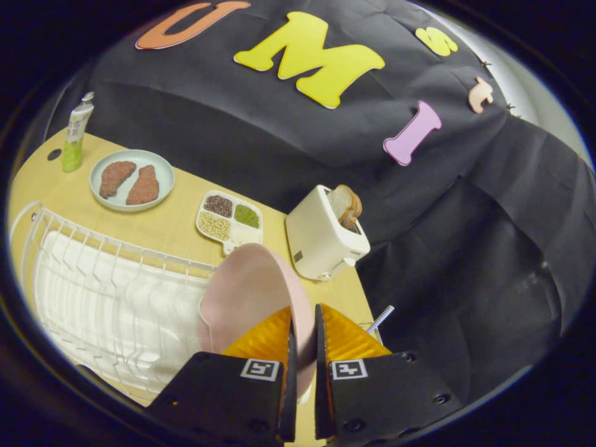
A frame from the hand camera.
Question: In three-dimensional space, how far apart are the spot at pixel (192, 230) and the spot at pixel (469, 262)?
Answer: It comes to 978 millimetres.

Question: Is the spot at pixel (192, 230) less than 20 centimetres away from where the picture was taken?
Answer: no

